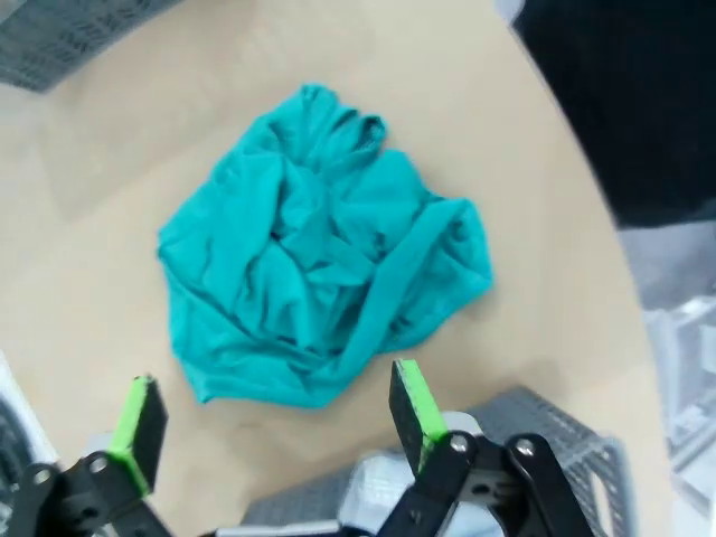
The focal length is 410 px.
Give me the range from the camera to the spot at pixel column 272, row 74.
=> Roughly 29.0 cm
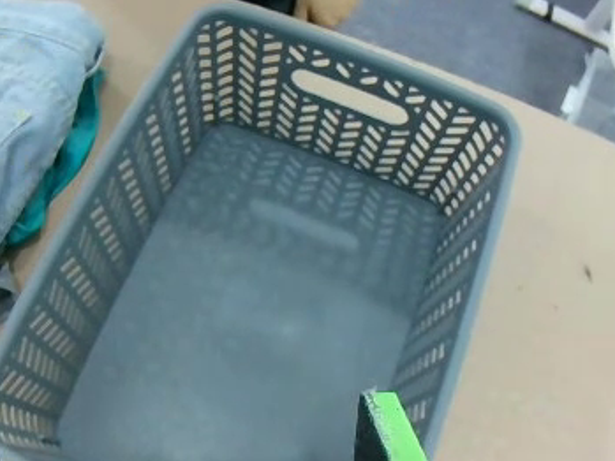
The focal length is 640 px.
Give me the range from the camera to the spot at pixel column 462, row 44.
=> Roughly 174.2 cm
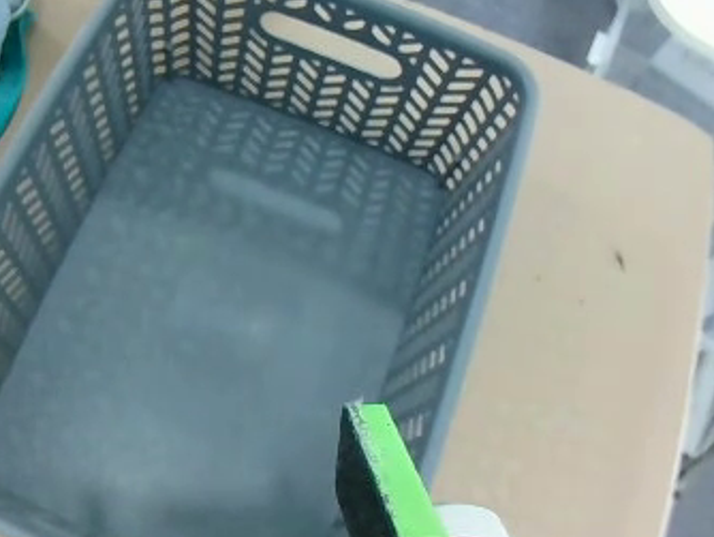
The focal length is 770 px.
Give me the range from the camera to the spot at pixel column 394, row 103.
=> Roughly 44.5 cm
